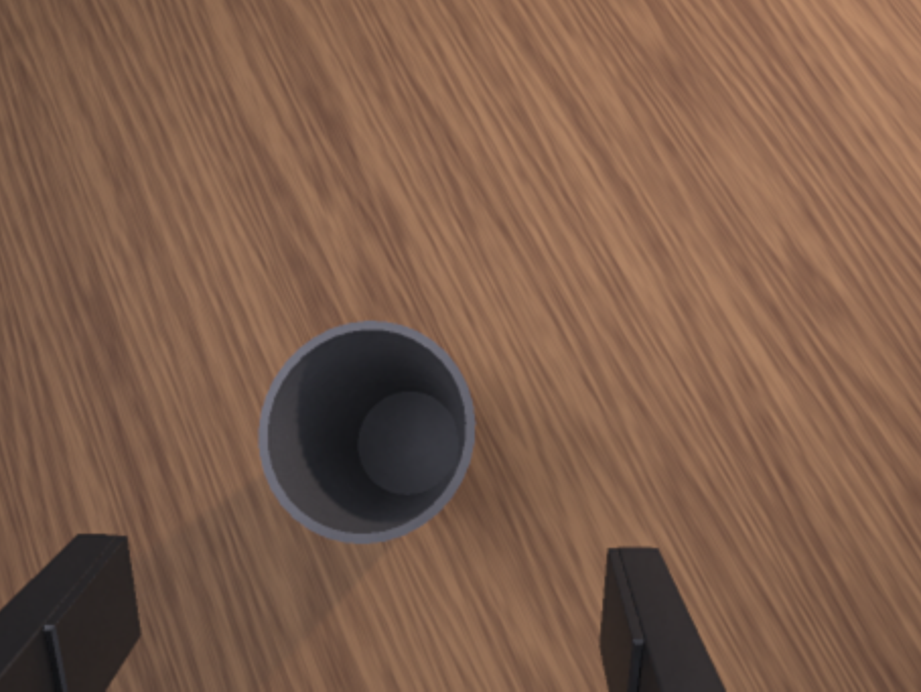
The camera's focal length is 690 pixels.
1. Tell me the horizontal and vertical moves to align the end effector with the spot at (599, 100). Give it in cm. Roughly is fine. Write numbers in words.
eight centimetres to the right, eight centimetres up
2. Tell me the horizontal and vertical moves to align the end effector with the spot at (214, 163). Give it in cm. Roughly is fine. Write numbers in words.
twelve centimetres to the left, five centimetres up
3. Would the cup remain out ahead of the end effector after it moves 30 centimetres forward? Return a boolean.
false
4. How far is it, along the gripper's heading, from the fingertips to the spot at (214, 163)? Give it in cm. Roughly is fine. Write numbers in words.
twenty-six centimetres
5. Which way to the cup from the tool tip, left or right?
left
